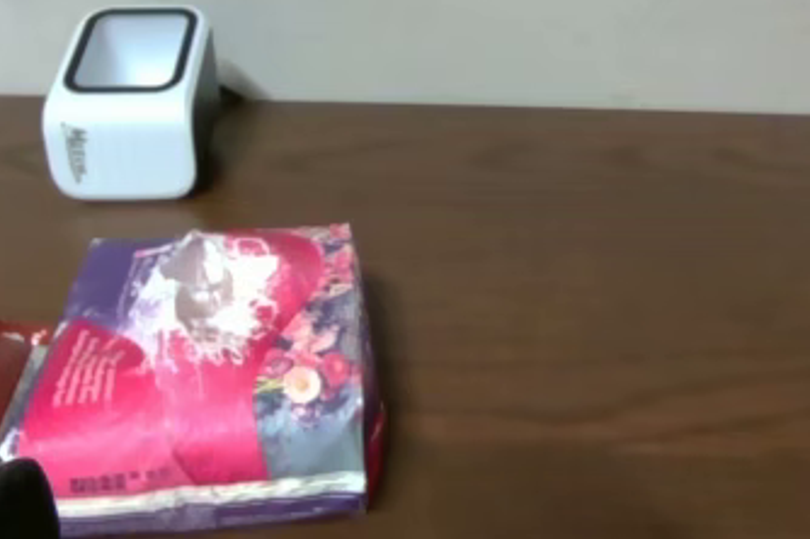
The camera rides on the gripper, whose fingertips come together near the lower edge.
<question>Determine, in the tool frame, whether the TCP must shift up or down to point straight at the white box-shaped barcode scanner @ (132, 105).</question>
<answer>down</answer>
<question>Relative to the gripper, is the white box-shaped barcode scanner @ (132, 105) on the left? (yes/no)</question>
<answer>yes</answer>
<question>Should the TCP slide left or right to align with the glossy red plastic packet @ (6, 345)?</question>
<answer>left</answer>
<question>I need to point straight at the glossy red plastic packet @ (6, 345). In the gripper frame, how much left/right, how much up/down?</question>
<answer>0.185 metres to the left, 0.105 metres down</answer>
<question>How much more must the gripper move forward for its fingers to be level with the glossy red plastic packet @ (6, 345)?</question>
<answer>0.210 metres</answer>
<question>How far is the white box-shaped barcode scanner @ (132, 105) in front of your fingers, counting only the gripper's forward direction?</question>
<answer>0.368 metres</answer>
